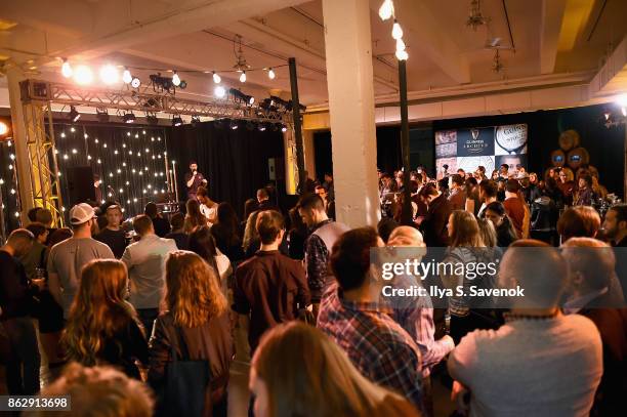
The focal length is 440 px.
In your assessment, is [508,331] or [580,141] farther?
[580,141]

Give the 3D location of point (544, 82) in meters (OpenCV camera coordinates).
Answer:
(5.56, -3.03, 10.64)

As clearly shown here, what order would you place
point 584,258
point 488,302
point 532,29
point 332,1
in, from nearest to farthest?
point 584,258, point 488,302, point 332,1, point 532,29

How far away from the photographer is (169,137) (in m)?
13.0

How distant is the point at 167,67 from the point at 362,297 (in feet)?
25.3

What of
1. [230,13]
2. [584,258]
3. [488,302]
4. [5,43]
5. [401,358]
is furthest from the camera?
[5,43]

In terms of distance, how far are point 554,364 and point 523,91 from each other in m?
11.1

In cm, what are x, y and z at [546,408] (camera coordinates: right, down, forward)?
(73, 63, 139)

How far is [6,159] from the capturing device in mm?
9305

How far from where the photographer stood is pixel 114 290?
6.64 feet

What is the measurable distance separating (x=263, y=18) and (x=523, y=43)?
5510 millimetres

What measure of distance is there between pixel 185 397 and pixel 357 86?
249 centimetres

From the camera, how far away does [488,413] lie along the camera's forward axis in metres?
1.46

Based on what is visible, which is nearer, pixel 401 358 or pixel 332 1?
pixel 401 358

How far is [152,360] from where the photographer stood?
6.37 feet

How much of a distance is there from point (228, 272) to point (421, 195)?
2.89m

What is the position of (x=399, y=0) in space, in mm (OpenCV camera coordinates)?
(996, -2422, 5152)

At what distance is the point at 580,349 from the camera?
4.63ft

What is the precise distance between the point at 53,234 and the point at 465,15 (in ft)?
20.8

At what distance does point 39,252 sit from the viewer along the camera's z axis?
3.68m

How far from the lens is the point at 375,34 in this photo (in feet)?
23.3

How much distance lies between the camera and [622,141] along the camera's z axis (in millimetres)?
11422

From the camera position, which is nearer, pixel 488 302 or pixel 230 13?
pixel 488 302
